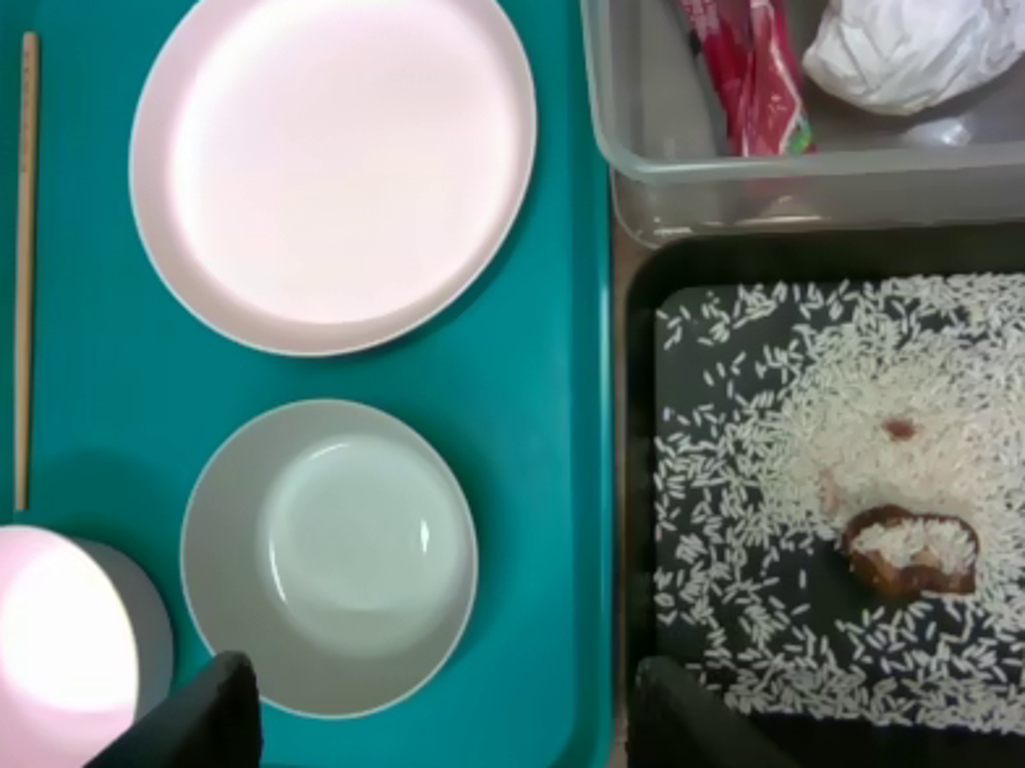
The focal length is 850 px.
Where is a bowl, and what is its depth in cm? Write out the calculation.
Pixel: (328, 539)
Endpoints: (220, 448), (440, 668)
Span in the image = √((440 − 220)² + (668 − 448)²) = 311 px
Real span ≈ 12.7 cm
Distance from the camera = focal length × real span ÷ span in the image = 850 × 12.7 ÷ 311 = 34.7 cm
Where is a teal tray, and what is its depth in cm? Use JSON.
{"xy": [479, 758], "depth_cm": 34.9}
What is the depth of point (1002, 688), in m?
0.302
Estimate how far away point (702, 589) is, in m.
0.331
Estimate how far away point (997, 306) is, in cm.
31.0
